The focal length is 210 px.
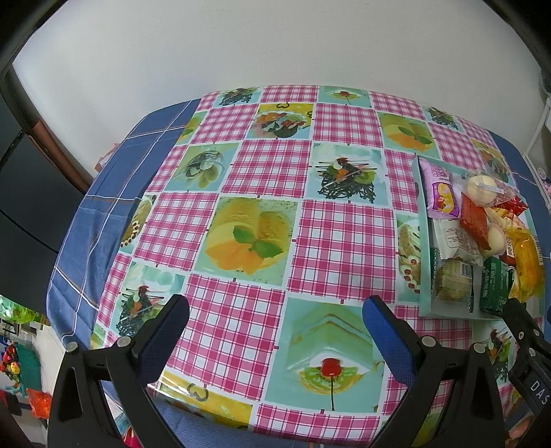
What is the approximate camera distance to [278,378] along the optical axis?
17.4cm

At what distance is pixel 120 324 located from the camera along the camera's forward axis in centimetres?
22.6

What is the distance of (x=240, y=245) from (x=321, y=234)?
0.326 ft

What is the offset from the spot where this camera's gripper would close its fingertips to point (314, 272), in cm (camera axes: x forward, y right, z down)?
(9.7, 4.5, 0.4)

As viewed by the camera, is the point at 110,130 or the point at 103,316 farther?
the point at 110,130

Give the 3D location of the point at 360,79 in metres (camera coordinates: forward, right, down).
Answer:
(0.355, 0.197, -0.359)

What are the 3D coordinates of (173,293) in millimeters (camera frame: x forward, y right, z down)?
(240, -128, 71)

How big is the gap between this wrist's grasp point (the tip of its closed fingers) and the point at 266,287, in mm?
99

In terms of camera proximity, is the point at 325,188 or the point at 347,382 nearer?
the point at 347,382

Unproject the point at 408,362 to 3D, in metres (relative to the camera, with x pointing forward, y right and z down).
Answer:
(0.058, 0.051, 0.047)

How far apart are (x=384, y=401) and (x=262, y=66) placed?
631 millimetres

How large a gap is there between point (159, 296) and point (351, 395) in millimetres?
252

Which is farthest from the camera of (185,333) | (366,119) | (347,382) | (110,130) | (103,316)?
(110,130)

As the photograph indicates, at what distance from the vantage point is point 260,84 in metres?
0.425

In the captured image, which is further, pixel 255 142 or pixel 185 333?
pixel 255 142

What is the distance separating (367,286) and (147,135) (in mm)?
618

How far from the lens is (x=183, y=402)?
166 mm

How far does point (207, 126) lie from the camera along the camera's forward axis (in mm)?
394

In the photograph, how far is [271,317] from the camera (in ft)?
0.689

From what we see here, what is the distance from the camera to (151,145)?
426mm

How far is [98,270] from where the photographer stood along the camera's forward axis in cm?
27.8

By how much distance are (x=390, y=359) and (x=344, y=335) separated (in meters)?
0.128

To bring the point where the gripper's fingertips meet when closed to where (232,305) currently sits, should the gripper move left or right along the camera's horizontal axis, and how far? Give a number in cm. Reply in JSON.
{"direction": "left", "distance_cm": 4.6}

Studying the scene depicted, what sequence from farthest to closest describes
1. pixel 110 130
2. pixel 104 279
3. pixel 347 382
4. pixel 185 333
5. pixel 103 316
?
pixel 110 130
pixel 104 279
pixel 103 316
pixel 185 333
pixel 347 382

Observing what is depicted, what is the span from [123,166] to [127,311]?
0.377 metres

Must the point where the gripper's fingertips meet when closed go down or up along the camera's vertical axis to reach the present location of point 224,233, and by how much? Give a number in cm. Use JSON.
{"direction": "up", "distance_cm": 4.0}

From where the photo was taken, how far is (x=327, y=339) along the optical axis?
0.190 metres
